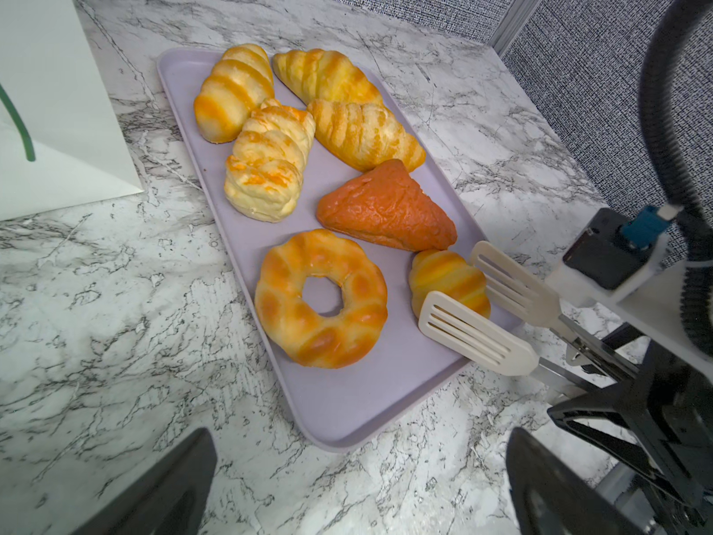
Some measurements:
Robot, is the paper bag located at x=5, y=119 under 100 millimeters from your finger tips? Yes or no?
no
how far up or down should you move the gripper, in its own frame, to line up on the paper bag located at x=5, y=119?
up 85 millimeters
